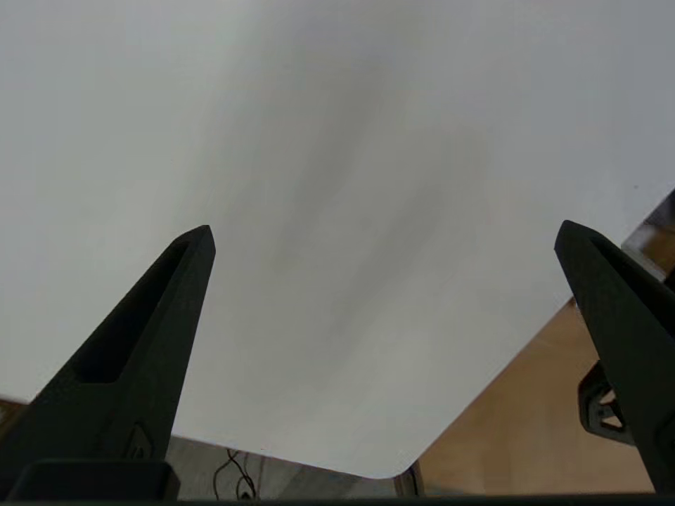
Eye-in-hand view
The spot at pixel column 301, row 311 lies at roughly 34.0 centimeters from the camera.
The spot at pixel column 301, row 311 and the spot at pixel column 79, row 242 are 15.5 centimeters apart.
The range from the camera to the spot at pixel column 460, row 62 is 25.2 centimeters.
The spot at pixel column 654, row 106 appears at a camera distance of 26.9 centimeters.
From where the picture was taken, the spot at pixel column 79, row 242 is about 30.0 centimeters away.
The spot at pixel column 648, row 91 sits 26.4 centimeters from the camera.
